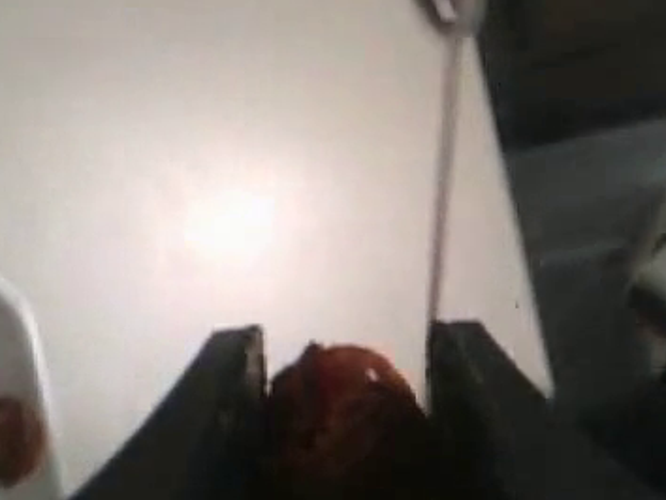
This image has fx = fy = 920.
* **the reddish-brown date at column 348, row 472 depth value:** 0.107 m
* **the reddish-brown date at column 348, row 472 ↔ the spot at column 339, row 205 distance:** 0.422 m
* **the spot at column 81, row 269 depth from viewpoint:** 0.328 m
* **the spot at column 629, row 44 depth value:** 3.021 m
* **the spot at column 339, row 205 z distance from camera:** 0.527 m
